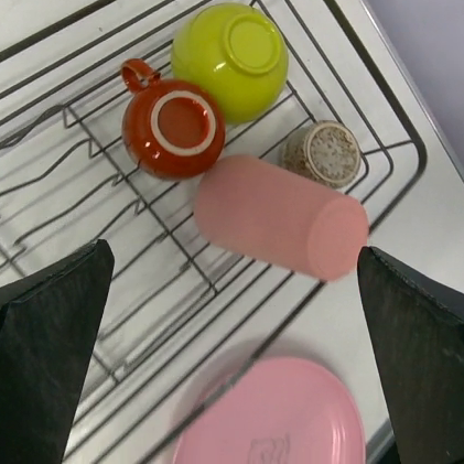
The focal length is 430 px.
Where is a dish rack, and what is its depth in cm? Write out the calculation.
Pixel: (18, 171)
Edge pixels: (41, 30), (245, 371)
Size in the image = √((245 - 41)² + (371 - 30)²) = 397 px
Actual size ≈ 35.2 cm
Distance = focal length × actual size / size in the image = 430 × 35.2 / 397 = 38.1 cm
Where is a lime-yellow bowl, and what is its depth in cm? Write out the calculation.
Pixel: (228, 50)
Edge pixels: (190, 20), (278, 96)
Size in the image = √((278 - 190)² + (96 - 20)²) = 116 px
Actual size ≈ 10.0 cm
Distance = focal length × actual size / size in the image = 430 × 10.0 / 116 = 37.1 cm
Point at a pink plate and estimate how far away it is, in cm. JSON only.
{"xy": [290, 413], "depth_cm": 42.4}
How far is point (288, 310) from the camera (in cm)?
44.0
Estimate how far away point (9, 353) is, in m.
0.088
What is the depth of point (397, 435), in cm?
11.2
